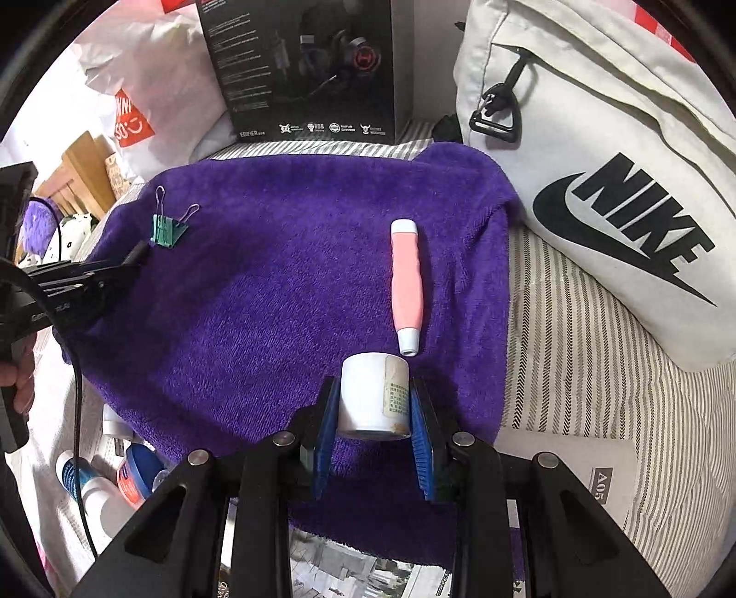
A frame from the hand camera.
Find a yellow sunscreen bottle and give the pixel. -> Yellow sunscreen bottle not visible
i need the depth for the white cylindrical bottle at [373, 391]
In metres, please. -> 0.103m
